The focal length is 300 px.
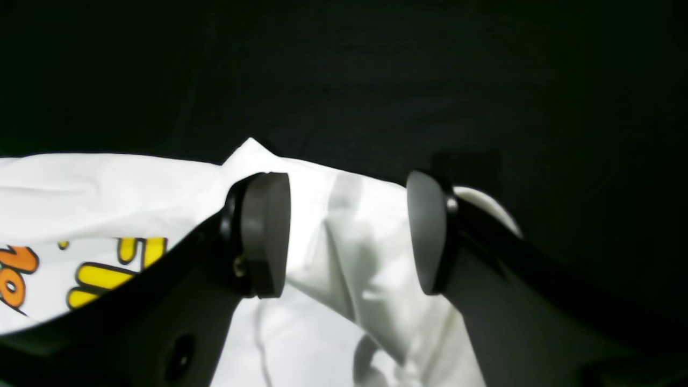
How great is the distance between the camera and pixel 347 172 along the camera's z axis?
8.24 inches

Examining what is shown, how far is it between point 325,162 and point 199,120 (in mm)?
109

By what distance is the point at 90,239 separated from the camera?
0.224 metres

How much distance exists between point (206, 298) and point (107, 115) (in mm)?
258

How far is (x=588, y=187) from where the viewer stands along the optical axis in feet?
0.656

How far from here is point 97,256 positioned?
223 millimetres

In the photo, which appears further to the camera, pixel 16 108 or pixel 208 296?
pixel 16 108

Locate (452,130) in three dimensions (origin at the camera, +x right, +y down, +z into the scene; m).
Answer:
(0.078, -0.046, 0.213)

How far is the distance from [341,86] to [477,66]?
4.07 inches

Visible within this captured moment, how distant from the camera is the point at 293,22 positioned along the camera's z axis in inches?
9.54

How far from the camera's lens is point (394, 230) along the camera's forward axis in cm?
19.7

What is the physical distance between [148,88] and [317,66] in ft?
0.475

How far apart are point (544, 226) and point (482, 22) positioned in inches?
6.29

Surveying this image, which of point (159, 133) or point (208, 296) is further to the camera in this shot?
point (159, 133)

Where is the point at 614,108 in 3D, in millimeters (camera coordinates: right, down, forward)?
(192, -61, 207)

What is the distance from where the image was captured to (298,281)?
19.6cm

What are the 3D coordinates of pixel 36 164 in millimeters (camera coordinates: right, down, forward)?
(-253, -24, 237)

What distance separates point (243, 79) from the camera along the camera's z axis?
23.7cm

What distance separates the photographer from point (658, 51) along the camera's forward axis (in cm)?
21.0

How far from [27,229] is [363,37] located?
0.305m

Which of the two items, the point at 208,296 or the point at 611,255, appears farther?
the point at 611,255
